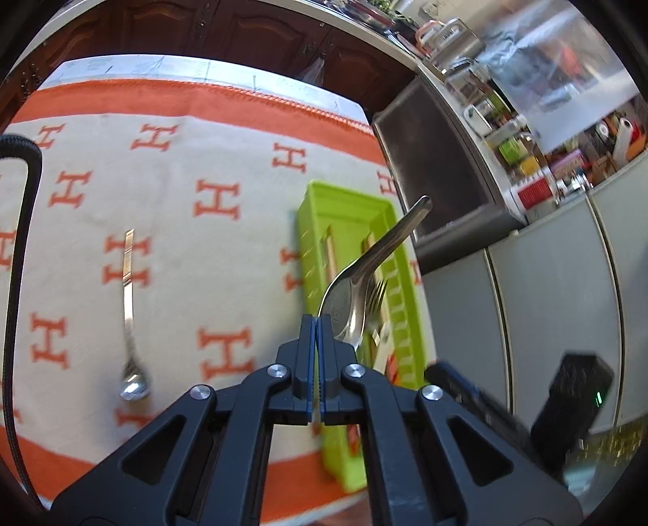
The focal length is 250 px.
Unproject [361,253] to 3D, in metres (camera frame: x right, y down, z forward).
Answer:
(0.053, -0.004, 0.300)

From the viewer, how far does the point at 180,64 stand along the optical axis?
278 mm

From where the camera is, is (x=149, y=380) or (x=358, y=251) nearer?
(x=149, y=380)

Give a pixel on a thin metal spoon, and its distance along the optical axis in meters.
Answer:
(128, 308), 0.160 meters

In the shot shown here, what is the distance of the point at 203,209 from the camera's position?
22.4cm

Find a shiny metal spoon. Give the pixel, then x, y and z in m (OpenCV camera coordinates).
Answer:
(365, 279), at (0.029, 0.014, 0.150)

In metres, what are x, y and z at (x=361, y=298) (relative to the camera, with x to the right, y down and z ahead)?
(0.027, 0.026, 0.149)

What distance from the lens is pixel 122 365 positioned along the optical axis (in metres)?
0.14

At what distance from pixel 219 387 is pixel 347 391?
5.90 inches

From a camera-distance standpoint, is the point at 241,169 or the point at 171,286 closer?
the point at 171,286

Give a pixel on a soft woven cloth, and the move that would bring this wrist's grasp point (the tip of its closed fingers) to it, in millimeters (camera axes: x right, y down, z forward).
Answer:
(219, 198), offset (-99, -93, 106)

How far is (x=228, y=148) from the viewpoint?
263 mm

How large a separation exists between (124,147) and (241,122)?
156 mm

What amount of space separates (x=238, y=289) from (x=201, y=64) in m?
0.39

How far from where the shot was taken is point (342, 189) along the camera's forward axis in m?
0.26

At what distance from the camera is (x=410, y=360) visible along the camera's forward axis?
0.24m

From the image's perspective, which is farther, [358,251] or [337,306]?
[358,251]

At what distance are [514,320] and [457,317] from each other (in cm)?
17.9

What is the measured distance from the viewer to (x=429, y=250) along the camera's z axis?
28.80 inches

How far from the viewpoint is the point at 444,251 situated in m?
0.71
